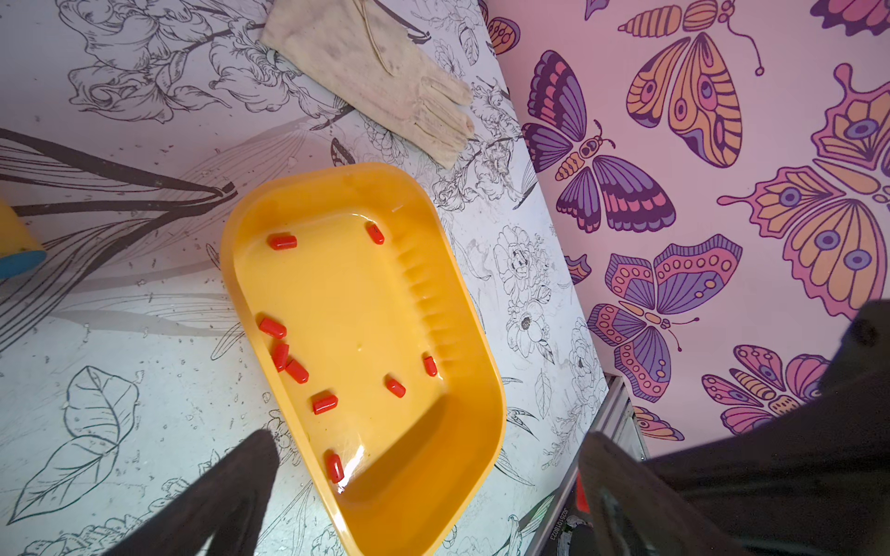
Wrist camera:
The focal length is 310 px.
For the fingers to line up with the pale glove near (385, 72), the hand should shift 2 inches left.
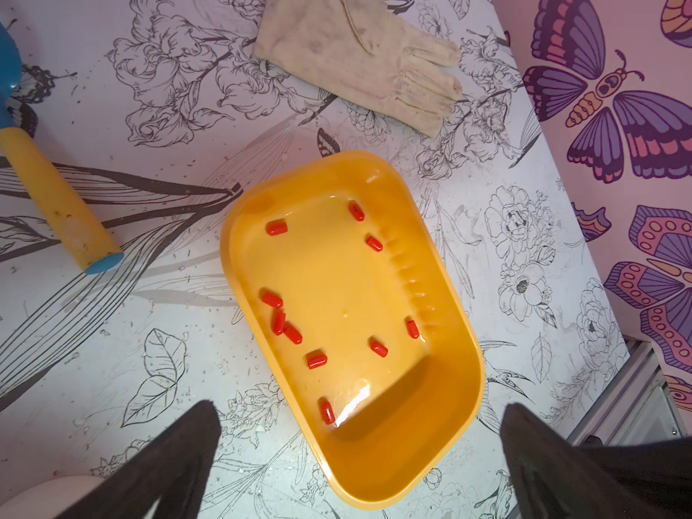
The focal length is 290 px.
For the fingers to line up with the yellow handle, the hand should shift 8 inches left.
